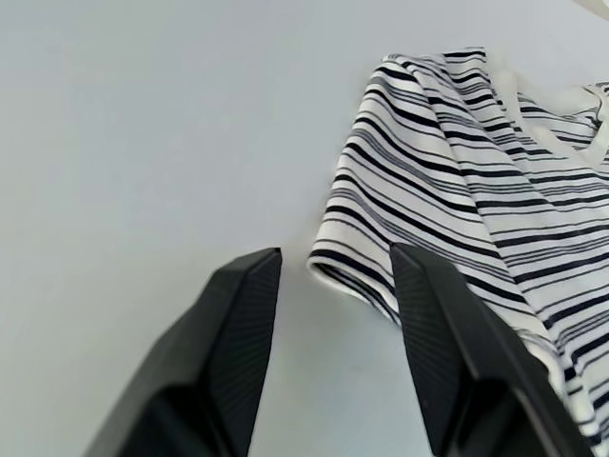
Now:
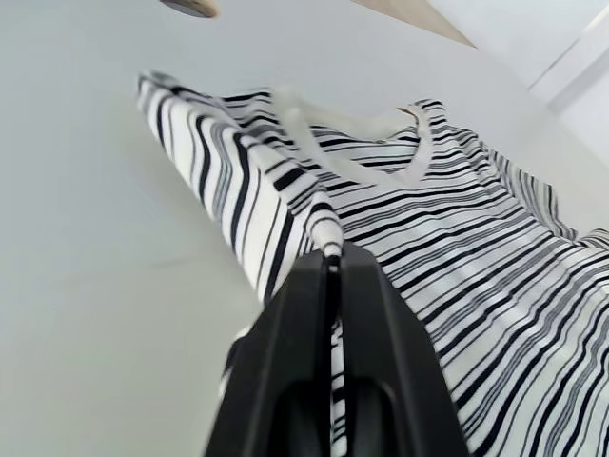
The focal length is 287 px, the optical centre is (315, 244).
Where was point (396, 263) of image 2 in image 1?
[598, 235]
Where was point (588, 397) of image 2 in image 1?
out of view
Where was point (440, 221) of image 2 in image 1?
out of view
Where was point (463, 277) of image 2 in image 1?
out of view
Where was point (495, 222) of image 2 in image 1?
out of view
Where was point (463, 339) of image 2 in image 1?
out of view
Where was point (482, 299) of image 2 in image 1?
out of view
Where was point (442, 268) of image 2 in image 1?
out of view
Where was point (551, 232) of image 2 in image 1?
out of view
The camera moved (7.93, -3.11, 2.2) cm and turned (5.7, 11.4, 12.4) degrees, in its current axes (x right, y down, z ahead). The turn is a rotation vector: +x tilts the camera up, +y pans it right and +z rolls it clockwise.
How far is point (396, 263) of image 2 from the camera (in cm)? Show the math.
Match in image 1: (598, 235)
Lens distortion: small
With the camera's turn undone = (598, 235) rotated by (-5.7, -11.4, -12.4) degrees = (498, 217)
Parallax in x = 498 - 396 = 102 px
Pixels from centre = 498 - 315 = 183 px
Depth = (focal length · move right - pixels from centre · move ahead) / parallax = (287 · 7.93 - 183 · 2.2) / 102 = (2275.91 - 402.6) / 102 = 1873.31 / 102 = 18.4 cm
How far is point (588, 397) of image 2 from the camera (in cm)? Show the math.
Match in image 1: out of view, so can't triangulate
Depth ≈ 19.1 cm
